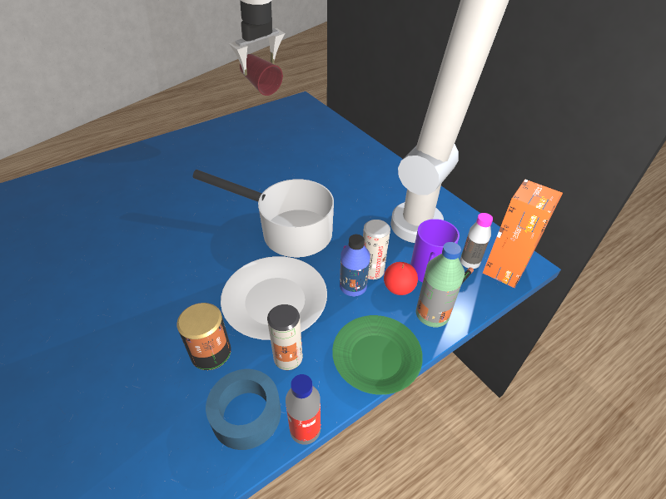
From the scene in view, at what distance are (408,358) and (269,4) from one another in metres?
0.779

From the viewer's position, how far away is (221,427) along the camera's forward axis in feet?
2.168

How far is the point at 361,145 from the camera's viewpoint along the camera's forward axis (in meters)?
1.311

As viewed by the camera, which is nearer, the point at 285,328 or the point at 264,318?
the point at 285,328

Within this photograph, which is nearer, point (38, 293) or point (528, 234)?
point (528, 234)

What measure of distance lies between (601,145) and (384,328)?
583mm

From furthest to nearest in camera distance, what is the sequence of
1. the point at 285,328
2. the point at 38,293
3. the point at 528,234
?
the point at 38,293 > the point at 528,234 > the point at 285,328

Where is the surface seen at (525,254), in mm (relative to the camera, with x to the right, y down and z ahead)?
(383, 11, 858)

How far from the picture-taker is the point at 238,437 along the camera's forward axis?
25.65 inches

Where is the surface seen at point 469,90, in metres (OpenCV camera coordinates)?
(0.241, -0.282, 0.764)

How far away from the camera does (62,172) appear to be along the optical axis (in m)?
1.196

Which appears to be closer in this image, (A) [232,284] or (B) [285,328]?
(B) [285,328]

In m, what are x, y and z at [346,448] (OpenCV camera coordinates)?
(0.045, 0.648, 1.402)

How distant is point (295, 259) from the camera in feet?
3.096

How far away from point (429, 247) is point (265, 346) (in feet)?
1.226

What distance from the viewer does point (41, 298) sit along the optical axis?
0.889m

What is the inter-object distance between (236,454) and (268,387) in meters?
0.110

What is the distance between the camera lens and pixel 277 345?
72.4 cm

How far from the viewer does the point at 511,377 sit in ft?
4.680

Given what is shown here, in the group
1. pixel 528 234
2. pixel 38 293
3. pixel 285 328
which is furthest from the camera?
pixel 38 293

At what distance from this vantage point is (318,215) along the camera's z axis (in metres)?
1.076

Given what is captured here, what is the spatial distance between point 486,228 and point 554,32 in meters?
0.415

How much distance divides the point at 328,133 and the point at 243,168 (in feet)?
1.009
